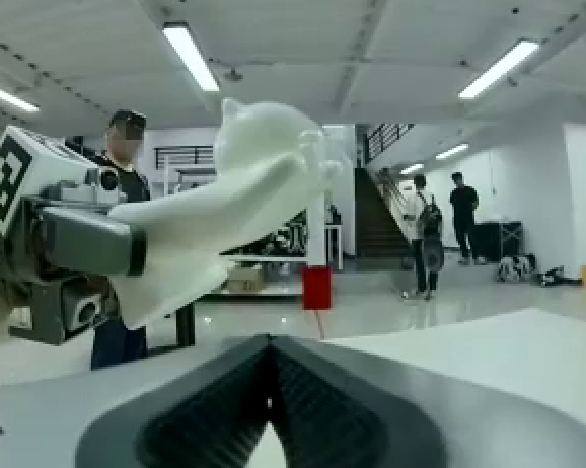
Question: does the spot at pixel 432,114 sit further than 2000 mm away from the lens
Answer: yep

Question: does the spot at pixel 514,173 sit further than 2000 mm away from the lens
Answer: yep

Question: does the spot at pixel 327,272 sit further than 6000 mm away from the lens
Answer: nope

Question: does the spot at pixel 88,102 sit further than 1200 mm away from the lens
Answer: yep

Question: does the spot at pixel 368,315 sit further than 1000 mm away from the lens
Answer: yep

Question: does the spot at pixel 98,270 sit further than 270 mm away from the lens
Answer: nope

